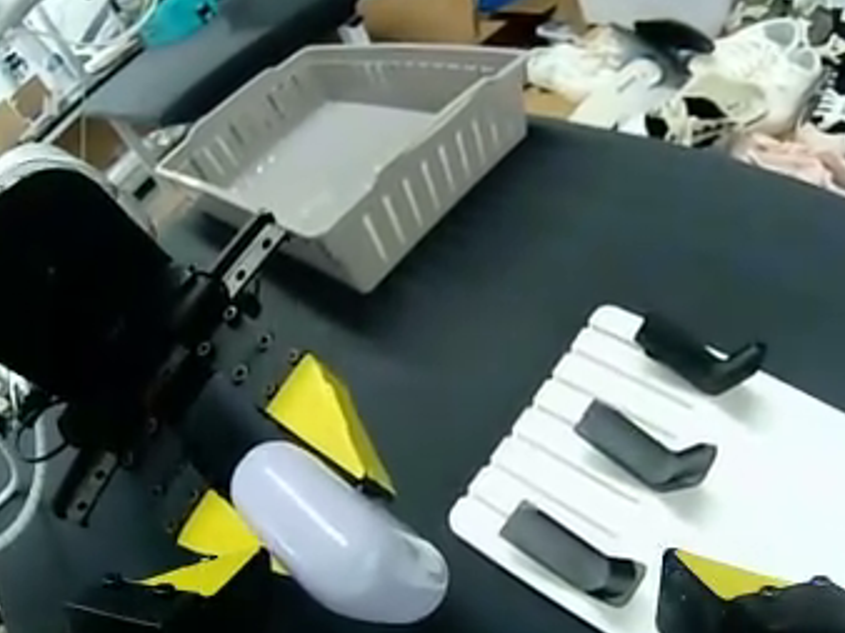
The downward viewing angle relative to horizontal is 47°.
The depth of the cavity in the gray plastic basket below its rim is 8.1 centimeters.
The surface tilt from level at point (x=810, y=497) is 1°.
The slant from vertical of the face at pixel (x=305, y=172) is 89°.
